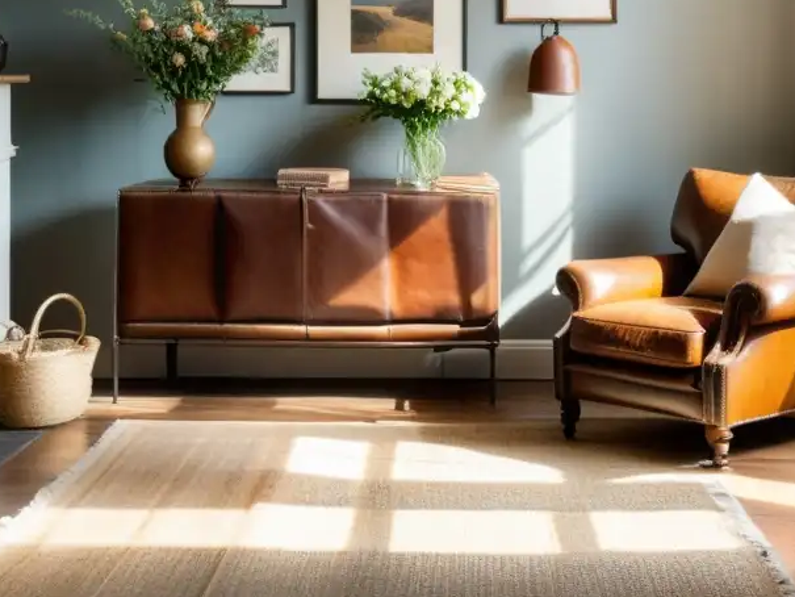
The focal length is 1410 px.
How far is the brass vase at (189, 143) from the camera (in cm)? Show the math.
Edges: (189, 98), (189, 188)
Real span ≈ 35.4 cm
Span in pixels = 188 - 98 = 90 px
Depth = focal length * real span / span in pixels = 1410 * 35.4 / 90 = 554.6 cm
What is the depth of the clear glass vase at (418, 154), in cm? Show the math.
Edges: (422, 128), (422, 190)
Real span ≈ 24.9 cm
Span in pixels = 190 - 128 = 62 px
Depth = focal length * real span / span in pixels = 1410 * 24.9 / 62 = 566.3 cm
